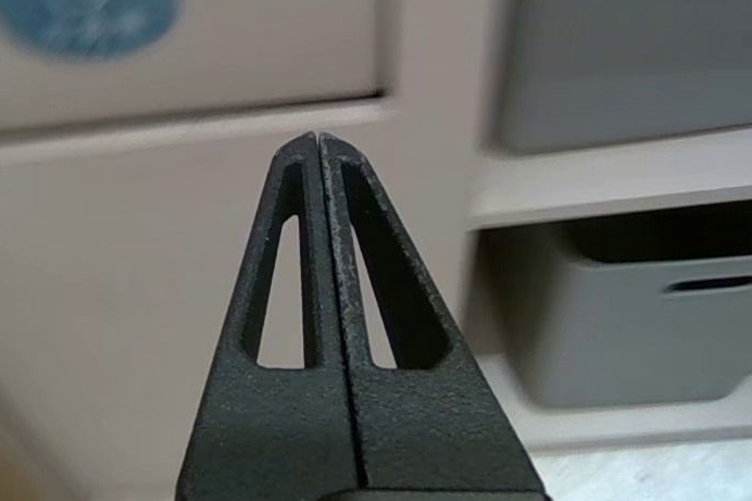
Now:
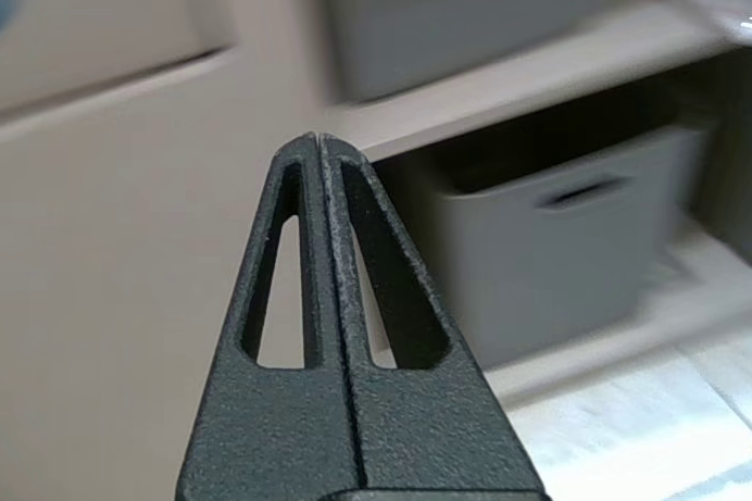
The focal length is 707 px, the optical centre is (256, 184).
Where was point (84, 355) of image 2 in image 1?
[162, 345]
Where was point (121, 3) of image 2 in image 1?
[292, 35]
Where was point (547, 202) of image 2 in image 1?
[677, 286]
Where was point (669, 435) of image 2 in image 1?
out of view
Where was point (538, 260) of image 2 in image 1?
[642, 333]
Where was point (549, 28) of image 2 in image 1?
[741, 116]
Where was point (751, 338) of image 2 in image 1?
out of view
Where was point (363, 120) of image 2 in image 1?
[506, 174]
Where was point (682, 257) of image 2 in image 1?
out of view
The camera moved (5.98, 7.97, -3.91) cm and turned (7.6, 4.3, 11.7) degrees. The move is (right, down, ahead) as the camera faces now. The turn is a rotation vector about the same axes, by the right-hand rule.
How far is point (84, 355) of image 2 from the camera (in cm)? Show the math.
Match in image 1: (162, 345)
Lens distortion: small
With the camera's turn undone = (162, 345) rotated by (-7.6, -4.3, -11.7) degrees = (149, 472)
Parallax in y = 472 - 355 = 117 px
Pixels from centre = 472 - 184 = 288 px
Depth = (focal length * move down - pixels from centre * move ahead) / parallax = (707 * 7.97 - 288 * (-3.91)) / 117 = (5634.79 - (-1126.08)) / 117 = 6760.87 / 117 = 57.8 cm
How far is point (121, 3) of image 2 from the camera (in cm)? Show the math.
Match in image 1: (292, 35)
Lens distortion: small
With the camera's turn undone = (292, 35) rotated by (-7.6, -4.3, -11.7) degrees = (218, 131)
Parallax in y = 131 - 3 = 128 px
Pixels from centre = 131 - 184 = -53 px
Depth = (focal length * move down - pixels from centre * move ahead) / parallax = (707 * 7.97 - (-53) * (-3.91)) / 128 = (5634.79 - 207.23) / 128 = 5427.56 / 128 = 42.4 cm
